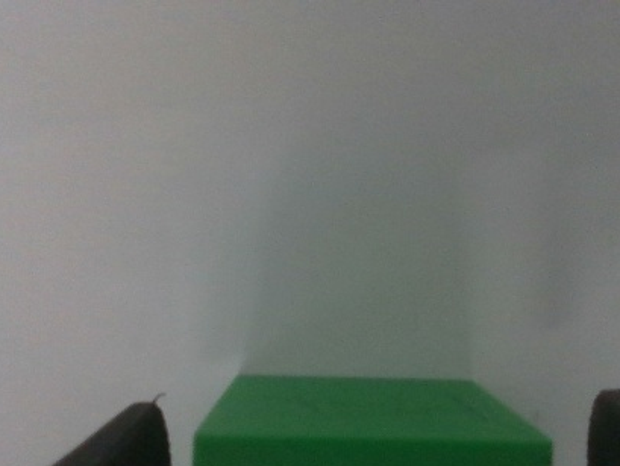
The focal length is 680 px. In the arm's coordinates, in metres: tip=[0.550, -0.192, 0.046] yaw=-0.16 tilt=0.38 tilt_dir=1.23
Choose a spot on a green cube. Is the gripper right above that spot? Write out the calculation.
Green cube: pixel (343, 462)
Where the gripper would land: (383, 441)
Offset right in the image ≈ -0.007 m
Offset up in the image ≈ 0.000 m
Image right, in the arm's axes = (cos(yaw), sin(yaw)) = (cos(-0.16), sin(-0.16)) = (0.987, -0.159)
Image up, in the arm's axes = (-sin(yaw), cos(yaw)) = (0.159, 0.987)
Move = offset right · image right + offset up · image up = -0.007 · (0.987, -0.159) + 0.000 · (0.159, 0.987) = (-0.007, 0.001) m
New position = tip + move = (0.550, -0.192) + (-0.007, 0.001) = (0.543, -0.191) m
Distance to move = √((-0.007)² + 0.001²) = 0.007 m
Lined up (within 0.02 m)? 0.007 < 0.02, so yes
